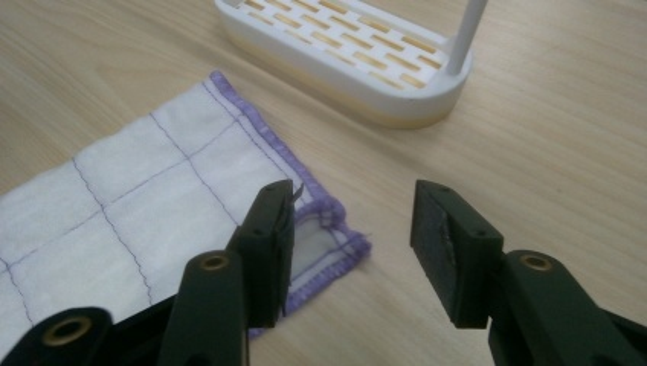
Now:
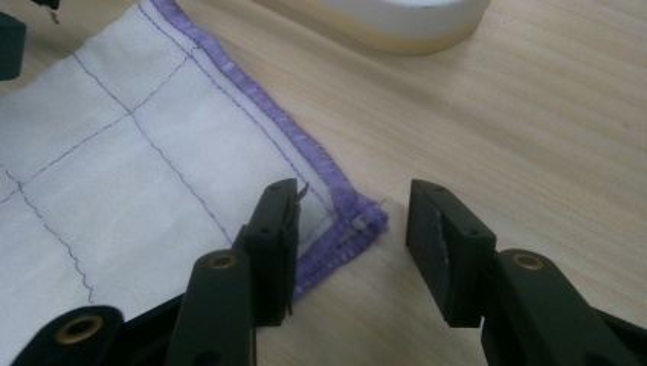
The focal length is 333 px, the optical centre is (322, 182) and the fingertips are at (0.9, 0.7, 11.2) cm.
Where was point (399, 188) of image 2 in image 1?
[385, 227]
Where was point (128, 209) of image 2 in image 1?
[182, 229]
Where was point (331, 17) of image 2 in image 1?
[343, 98]
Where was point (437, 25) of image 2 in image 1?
[419, 109]
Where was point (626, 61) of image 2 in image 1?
[560, 144]
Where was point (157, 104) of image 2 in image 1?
[209, 153]
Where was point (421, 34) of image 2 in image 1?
[408, 115]
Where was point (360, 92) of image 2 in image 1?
[361, 154]
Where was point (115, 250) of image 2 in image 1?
[170, 260]
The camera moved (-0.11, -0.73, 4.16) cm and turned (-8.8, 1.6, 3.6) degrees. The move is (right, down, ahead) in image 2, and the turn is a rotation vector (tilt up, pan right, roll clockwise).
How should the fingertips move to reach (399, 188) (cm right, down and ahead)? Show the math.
Match in image 1: (385, 227)
Lens distortion: small
Corrected for the turn = (385, 227) rotated by (8.8, -1.6, -3.6) degrees = (376, 172)
Disparity in x = 376 - 399 = -23 px
Pixels from centre = 376 - 322 = 54 px
Depth = (focal length * move right - pixels from centre * move ahead) / disparity = (333 * (-0.11) - 54 * 4.16) / (-23) = (-36.63 - 224.64) / (-23) = -261.27 / (-23) = 11.4 cm
Right of the camera = (x - centre x) * depth / focal length = (399 - 322) * 11.4 / 333 = 2.6 cm
Down from the camera = (y - centre y) * depth / focal length = (188 - 182) * 11.4 / 333 = 0.2 cm
From the fingertips = (right, down, depth) - fingertips = (2.6, 0.2, 11.4) - (0.9, 0.7, 11.2) = (1.7, -0.5, 0.2) cm
Between the fingers? yes
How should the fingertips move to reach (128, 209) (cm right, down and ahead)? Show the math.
Match in image 1: (182, 229)
Lens distortion: small
Corrected for the turn = (182, 229) rotated by (8.8, -1.6, -3.6) degrees = (174, 187)
Disparity in x = 174 - 128 = 46 px
Pixels from centre = 174 - 322 = -148 px
Depth = (focal length * move right - pixels from centre * move ahead) / disparity = (333 * (-0.11) - (-148) * 4.16) / 46 = (-36.63 - (-615.68)) / 46 = 579.05 / 46 = 12.6 cm
Right of the camera = (x - centre x) * depth / focal length = (128 - 322) * 12.6 / 333 = -7.3 cm
Down from the camera = (y - centre y) * depth / focal length = (209 - 182) * 12.6 / 333 = 1.0 cm
From the fingertips = (right, down, depth) - fingertips = (-7.3, 1.0, 12.6) - (0.9, 0.7, 11.2) = (-8.2, 0.3, 1.4) cm
Between the fingers? no
